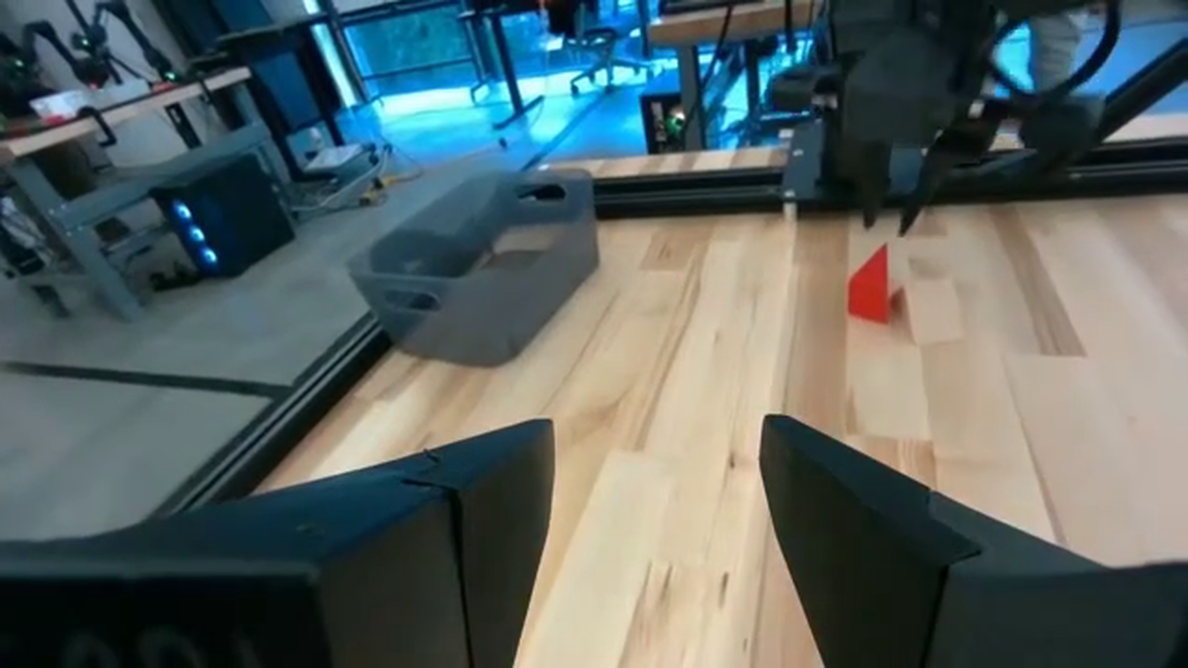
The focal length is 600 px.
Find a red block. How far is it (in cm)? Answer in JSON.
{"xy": [867, 281], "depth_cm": 41.1}
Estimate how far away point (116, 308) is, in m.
2.905
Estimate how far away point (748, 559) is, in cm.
28.7
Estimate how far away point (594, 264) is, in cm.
55.5
